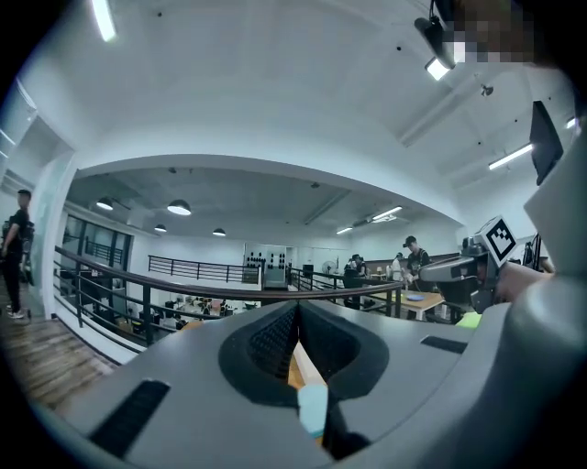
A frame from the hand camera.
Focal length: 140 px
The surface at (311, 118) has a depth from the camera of 1.44 m.
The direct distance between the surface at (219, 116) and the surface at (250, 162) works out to 0.74 m.
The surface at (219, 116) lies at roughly 1.14 m from the camera.
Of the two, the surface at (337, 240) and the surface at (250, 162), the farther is the surface at (337, 240).
